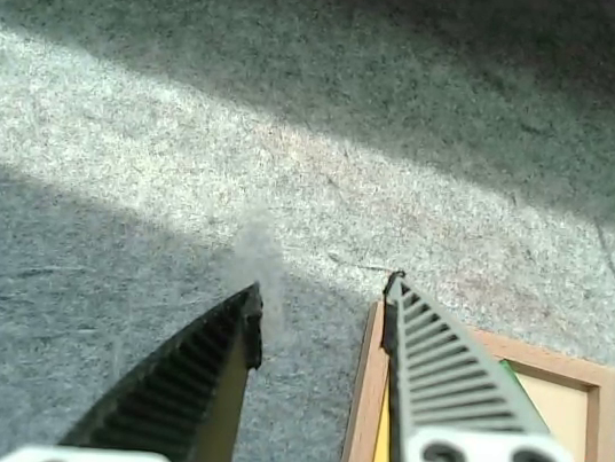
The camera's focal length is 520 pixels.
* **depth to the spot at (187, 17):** 25.1 cm
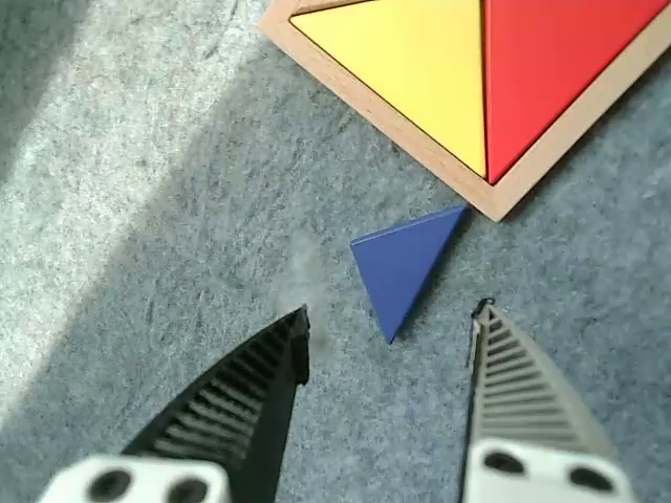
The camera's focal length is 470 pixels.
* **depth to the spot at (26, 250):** 24.5 cm
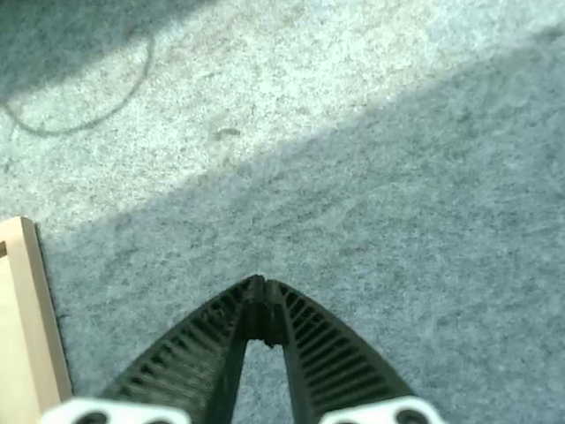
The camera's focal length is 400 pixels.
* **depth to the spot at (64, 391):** 16.4 cm
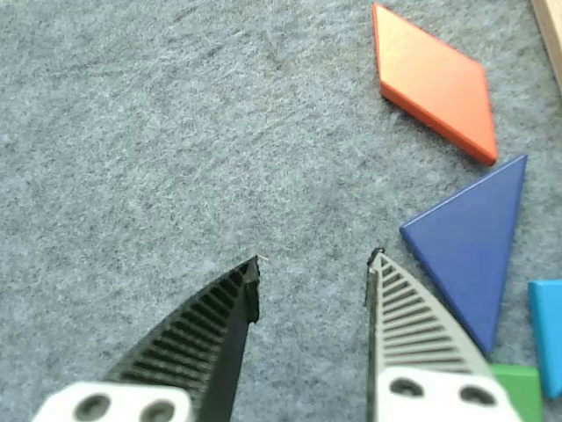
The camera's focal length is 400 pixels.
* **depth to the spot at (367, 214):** 14.6 cm
